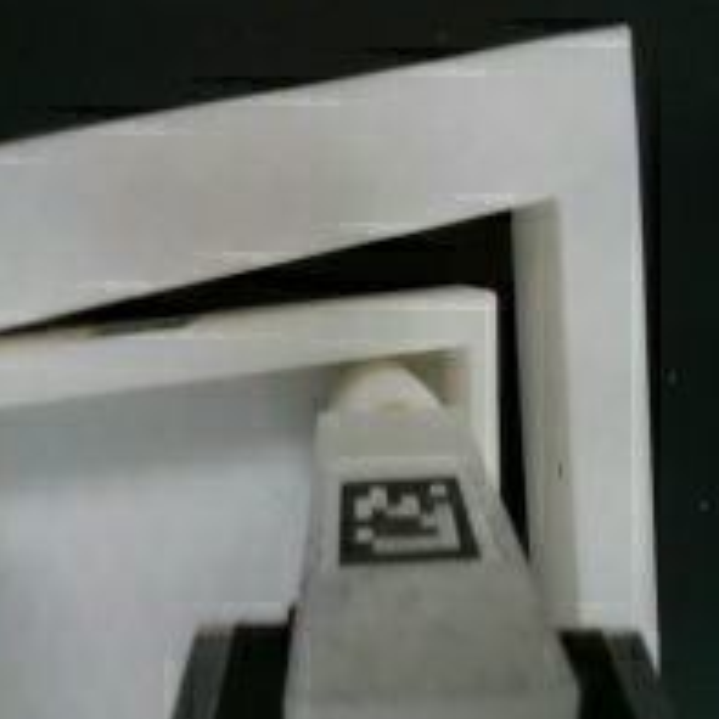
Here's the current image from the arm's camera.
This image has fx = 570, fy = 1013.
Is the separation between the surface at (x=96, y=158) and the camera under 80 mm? No.
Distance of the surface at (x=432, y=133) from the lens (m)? About 0.128 m from the camera.
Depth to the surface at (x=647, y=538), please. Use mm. About 140 mm from the camera.
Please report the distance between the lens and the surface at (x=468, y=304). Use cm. 13.4 cm from the camera.
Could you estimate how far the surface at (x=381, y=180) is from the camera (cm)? Looks like 12.7 cm.
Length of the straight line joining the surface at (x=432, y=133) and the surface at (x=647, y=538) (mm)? They're about 77 mm apart.
